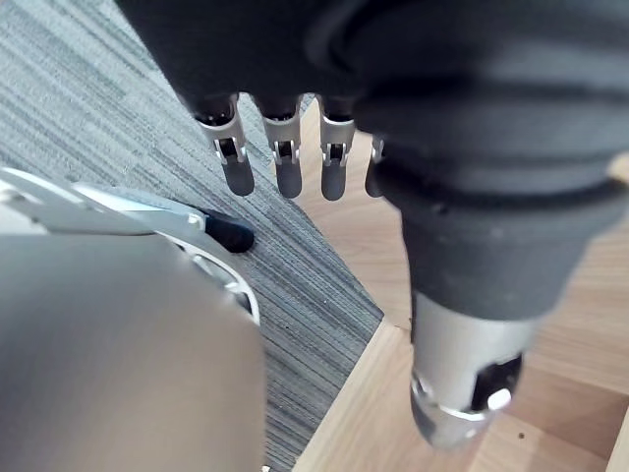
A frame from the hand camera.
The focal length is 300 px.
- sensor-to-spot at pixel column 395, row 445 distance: 61 cm.
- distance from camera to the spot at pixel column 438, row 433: 7 cm.
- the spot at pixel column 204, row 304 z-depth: 17 cm.
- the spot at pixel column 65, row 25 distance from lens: 50 cm.
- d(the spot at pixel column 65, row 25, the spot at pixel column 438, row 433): 76 cm.
